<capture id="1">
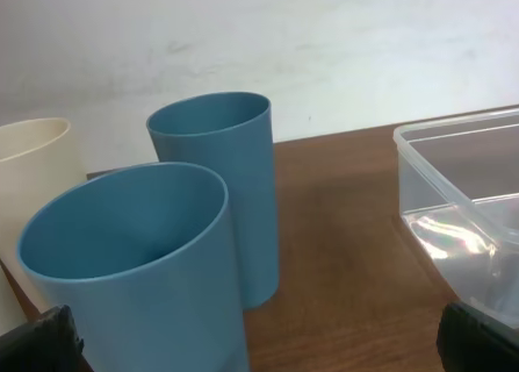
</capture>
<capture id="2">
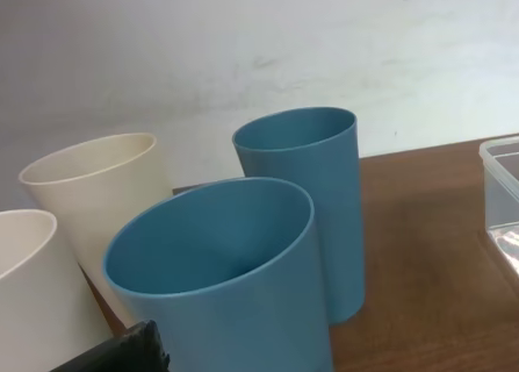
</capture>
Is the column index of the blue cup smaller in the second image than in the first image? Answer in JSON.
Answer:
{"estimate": "no"}
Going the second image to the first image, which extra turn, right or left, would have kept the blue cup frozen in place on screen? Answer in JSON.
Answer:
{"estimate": "left"}
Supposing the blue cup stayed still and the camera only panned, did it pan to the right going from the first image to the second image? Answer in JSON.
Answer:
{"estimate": "no"}
